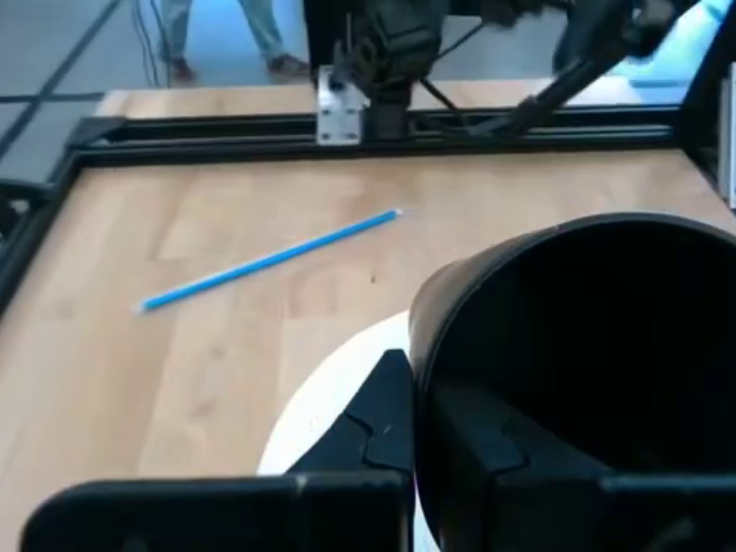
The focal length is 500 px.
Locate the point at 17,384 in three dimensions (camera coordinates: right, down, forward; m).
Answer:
(-0.279, 0.086, 0.389)

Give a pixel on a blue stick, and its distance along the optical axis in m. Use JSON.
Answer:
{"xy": [270, 262], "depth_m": 0.475}

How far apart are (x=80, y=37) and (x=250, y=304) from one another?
3.12 meters

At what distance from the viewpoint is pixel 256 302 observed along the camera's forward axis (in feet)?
1.46

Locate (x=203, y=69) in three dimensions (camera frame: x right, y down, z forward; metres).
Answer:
(-0.813, -1.017, 2.443)

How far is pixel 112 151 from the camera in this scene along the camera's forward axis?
1.882ft

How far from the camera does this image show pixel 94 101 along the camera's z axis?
7.602 ft

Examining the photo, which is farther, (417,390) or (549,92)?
(549,92)

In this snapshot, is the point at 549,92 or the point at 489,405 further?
the point at 549,92

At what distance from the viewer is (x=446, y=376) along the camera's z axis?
0.09 meters

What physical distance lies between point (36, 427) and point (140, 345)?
9.3 cm

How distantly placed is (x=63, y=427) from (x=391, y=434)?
38.8 cm

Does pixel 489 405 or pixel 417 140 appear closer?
pixel 489 405

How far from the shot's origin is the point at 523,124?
580mm

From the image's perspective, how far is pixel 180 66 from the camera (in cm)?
247.6

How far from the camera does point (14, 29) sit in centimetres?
285.3

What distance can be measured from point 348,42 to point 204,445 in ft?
1.43

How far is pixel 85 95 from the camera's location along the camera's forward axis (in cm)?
235.9
